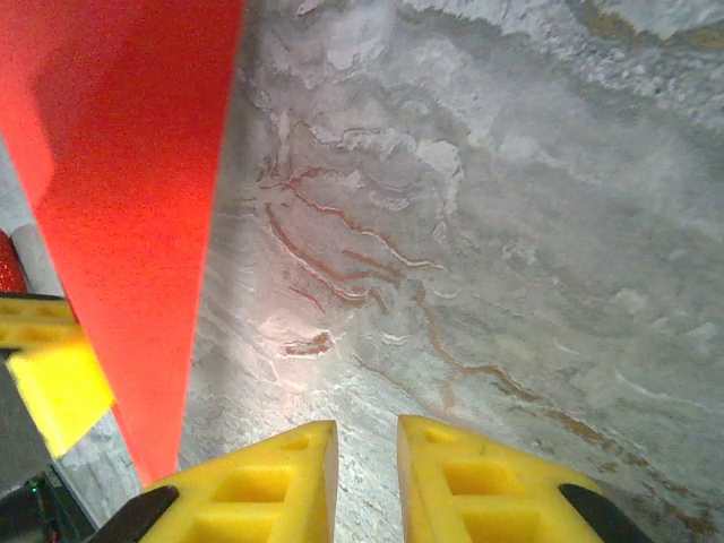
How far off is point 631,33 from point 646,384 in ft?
0.205

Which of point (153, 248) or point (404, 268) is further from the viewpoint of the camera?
point (153, 248)

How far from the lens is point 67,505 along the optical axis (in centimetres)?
38.5

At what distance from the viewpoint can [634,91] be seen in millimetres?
77

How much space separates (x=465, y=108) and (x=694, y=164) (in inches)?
1.79

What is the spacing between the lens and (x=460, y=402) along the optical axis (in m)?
0.107

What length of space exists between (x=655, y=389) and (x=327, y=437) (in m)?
0.060

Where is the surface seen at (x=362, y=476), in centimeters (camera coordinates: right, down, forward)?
(0.0, 6.2, 13.3)

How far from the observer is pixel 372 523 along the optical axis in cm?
13.2

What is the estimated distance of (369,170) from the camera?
0.120m

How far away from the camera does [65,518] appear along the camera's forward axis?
0.384m

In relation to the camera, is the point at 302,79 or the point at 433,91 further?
the point at 302,79

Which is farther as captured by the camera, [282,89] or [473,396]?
[282,89]

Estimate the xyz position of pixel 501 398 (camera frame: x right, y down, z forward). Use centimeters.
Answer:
(3.1, 2.9, 10.0)

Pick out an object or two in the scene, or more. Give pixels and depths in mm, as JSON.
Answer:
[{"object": "red paper", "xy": [125, 205], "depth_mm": 133}]

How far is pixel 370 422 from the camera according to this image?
0.129 m

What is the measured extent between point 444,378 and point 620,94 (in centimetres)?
7.1

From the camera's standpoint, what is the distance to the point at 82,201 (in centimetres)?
12.9
